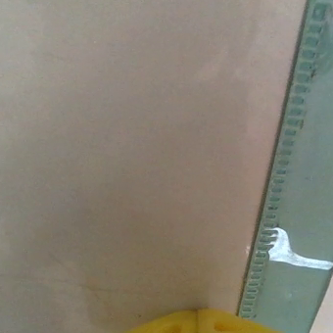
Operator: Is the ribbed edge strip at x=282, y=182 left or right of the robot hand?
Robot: Right
